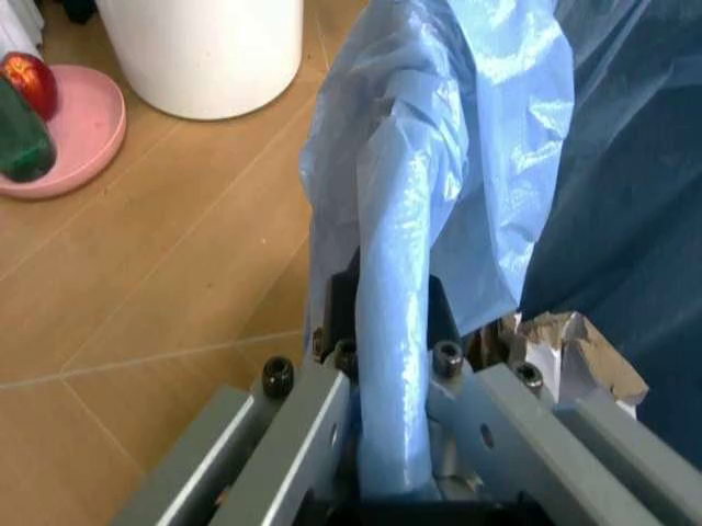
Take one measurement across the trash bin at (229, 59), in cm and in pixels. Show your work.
Real size ≈ 30.1 cm
Edges: (119, 59), (299, 59)
Size in pixels = 299 − 119 = 180 px
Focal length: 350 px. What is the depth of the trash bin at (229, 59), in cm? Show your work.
Distance = focal length × real size ÷ size in pixels = 350 × 30.1 ÷ 180 = 58.5 cm
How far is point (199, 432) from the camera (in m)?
0.077
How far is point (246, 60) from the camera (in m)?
0.565
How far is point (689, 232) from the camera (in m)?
0.174
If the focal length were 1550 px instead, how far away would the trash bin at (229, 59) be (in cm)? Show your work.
Distance = focal length × real size ÷ size in pixels = 1550 × 30.1 ÷ 180 = 259.2 cm
